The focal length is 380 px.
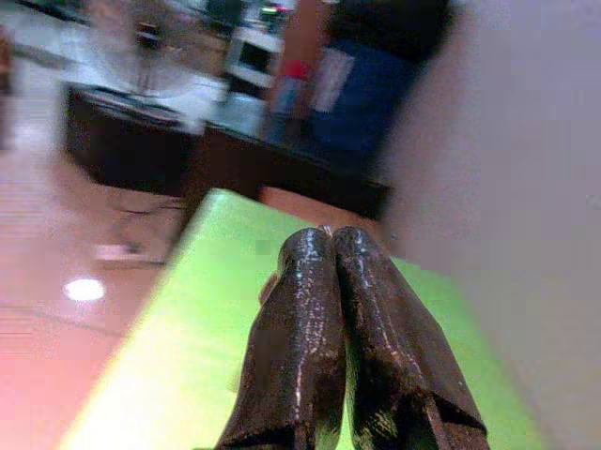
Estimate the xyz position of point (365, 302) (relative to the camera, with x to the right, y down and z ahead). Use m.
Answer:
(0.011, 0.014, 0.067)

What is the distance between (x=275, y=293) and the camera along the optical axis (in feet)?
0.222

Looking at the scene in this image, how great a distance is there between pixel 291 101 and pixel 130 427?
3.519 feet

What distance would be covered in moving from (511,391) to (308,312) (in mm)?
513

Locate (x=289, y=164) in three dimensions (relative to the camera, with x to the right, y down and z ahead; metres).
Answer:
(-0.029, -0.139, 0.931)

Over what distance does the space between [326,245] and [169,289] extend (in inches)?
13.42

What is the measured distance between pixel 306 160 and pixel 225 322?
61.0cm

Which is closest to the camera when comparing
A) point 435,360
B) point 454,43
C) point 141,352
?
point 435,360

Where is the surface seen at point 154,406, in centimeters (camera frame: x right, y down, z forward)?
(-11.1, 14.0, 28.4)

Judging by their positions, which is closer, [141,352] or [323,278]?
[323,278]

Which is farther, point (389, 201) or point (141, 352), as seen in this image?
point (389, 201)

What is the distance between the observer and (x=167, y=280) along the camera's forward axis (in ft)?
1.298

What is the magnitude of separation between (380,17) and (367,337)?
1043mm

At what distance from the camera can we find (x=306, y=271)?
0.070 meters

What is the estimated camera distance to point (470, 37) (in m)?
0.840

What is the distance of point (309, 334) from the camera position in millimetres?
59

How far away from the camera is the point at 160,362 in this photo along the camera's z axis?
0.316 m

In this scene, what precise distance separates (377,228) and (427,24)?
1.704 feet

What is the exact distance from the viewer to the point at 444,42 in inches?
37.32

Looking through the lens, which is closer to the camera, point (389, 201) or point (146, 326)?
point (146, 326)

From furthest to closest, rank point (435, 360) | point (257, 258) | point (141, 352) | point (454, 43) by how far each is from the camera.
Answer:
point (454, 43), point (257, 258), point (141, 352), point (435, 360)

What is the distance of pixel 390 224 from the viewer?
3.058 feet

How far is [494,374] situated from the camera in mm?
478
